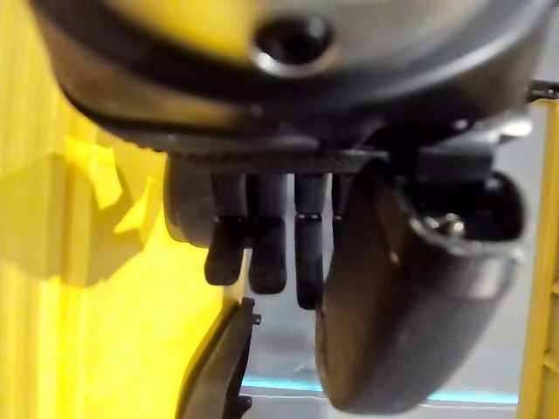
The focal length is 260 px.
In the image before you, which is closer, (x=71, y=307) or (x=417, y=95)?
(x=417, y=95)

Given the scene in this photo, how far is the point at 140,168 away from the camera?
0.17 meters

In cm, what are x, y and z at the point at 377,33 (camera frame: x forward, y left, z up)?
(4.0, -1.3, 2.9)

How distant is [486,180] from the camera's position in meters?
0.05

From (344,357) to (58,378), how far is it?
138 mm

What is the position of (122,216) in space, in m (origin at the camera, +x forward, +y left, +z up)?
(0.157, 0.101, 0.005)

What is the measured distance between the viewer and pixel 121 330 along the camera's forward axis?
165mm

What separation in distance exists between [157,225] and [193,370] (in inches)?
7.45

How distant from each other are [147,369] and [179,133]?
0.22 metres

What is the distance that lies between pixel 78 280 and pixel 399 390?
0.14m

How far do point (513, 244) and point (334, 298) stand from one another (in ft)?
0.14

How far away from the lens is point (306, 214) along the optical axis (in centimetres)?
13.8

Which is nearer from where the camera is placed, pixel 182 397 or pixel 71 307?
pixel 71 307

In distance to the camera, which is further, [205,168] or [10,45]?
[10,45]

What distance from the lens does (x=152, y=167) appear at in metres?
0.18

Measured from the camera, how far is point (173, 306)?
0.779ft

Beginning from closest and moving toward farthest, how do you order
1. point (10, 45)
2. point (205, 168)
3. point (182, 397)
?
point (205, 168), point (10, 45), point (182, 397)

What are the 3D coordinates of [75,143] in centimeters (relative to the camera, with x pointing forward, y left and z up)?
(11.9, 9.9, 3.7)

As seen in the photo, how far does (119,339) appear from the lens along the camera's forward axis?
0.16m

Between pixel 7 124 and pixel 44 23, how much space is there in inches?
3.18

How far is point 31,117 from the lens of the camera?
99mm

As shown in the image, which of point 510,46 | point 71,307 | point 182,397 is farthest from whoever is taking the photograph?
point 182,397

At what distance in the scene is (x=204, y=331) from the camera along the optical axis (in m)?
0.33
